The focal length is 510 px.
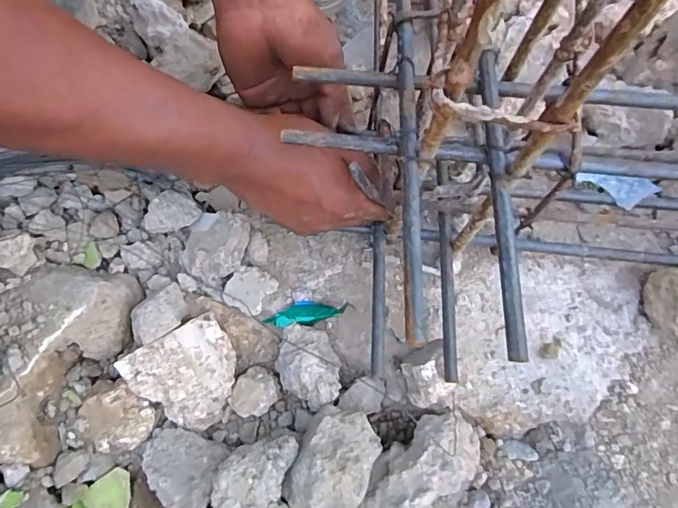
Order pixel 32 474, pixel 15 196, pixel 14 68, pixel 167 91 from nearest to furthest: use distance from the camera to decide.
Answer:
pixel 14 68 < pixel 167 91 < pixel 32 474 < pixel 15 196

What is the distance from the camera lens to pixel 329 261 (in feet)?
1.461

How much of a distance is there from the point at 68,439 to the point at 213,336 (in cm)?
13.0

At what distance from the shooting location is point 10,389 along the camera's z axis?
333 mm

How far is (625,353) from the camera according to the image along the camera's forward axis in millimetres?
426

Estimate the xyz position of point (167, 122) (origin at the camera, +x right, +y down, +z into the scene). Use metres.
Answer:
(-0.103, -0.079, 0.298)

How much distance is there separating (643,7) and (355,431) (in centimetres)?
28.6

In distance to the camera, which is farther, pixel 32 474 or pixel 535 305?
pixel 535 305

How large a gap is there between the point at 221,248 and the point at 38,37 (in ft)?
0.677

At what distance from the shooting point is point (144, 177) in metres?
0.447

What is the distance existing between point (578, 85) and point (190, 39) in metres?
0.348

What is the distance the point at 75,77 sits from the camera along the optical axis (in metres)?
0.254

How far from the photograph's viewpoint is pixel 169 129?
300 mm

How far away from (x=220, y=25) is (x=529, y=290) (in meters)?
0.323

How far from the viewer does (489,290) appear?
441 millimetres

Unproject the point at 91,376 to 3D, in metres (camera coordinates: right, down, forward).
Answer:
(-0.200, 0.099, 0.402)

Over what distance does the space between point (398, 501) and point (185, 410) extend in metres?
0.165

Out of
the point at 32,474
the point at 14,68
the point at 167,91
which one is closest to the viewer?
the point at 14,68

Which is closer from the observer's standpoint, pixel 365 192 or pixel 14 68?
pixel 14 68

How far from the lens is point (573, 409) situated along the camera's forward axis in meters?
0.409

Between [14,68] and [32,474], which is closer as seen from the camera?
[14,68]

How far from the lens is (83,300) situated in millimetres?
369

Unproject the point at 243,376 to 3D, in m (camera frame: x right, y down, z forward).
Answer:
(-0.078, 0.098, 0.407)
